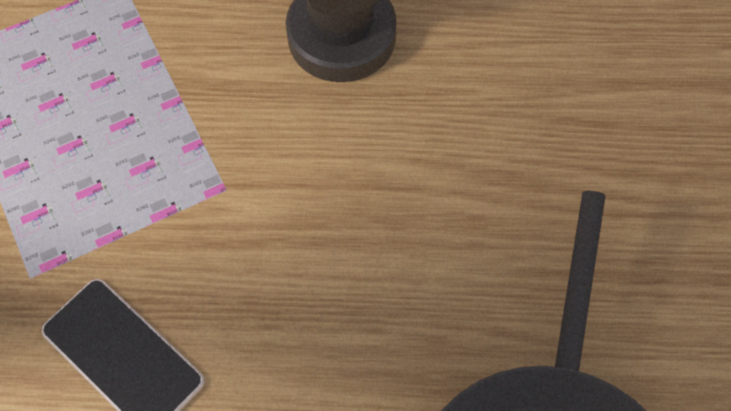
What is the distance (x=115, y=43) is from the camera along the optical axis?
3.427 ft

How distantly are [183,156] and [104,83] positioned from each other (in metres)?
0.129

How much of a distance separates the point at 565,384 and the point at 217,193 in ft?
1.281

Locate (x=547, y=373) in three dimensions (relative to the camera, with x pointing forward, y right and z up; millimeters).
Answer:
(842, 162, -149)

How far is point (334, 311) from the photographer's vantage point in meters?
0.911

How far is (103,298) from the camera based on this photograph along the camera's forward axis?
911 mm

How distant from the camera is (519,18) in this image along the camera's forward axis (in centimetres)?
105.3

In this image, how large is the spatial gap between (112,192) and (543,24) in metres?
0.500

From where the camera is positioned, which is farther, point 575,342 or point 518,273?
point 518,273

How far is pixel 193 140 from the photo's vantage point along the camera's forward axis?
992 millimetres

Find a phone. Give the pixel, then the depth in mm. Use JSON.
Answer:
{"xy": [121, 352], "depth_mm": 888}

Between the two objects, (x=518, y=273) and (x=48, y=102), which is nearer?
(x=518, y=273)

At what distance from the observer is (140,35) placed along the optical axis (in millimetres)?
1049

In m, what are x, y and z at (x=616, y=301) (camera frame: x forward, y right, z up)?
(0.913, 0.242, -0.092)

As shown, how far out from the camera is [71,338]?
0.894 meters

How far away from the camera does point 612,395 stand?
83.5 cm

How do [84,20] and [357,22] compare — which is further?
[84,20]

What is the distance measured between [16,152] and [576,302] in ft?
1.927
